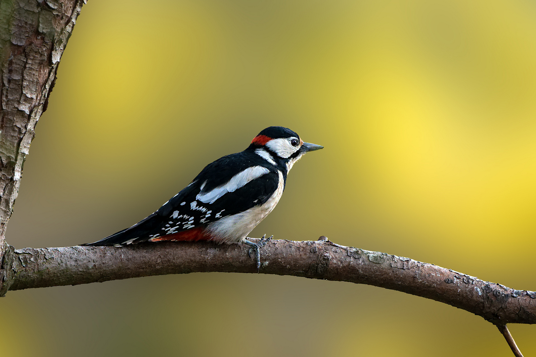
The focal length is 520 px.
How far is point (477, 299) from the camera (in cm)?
41.2
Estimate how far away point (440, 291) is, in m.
0.42
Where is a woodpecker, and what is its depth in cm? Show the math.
Location: (225, 197)
Endpoints: (84, 244), (320, 145)
Span in the image = √((320 - 84)² + (244 - 145)²) = 256 px
True span ≈ 21.3 cm
Depth = focal length × true span / span in the image = 520 × 21.3 / 256 = 43.3 cm
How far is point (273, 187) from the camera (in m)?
0.45
